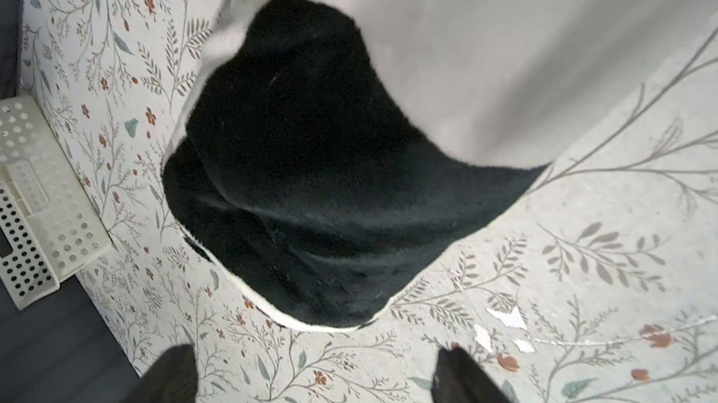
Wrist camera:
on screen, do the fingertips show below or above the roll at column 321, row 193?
below
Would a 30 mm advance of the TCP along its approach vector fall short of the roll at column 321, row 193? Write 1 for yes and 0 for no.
1
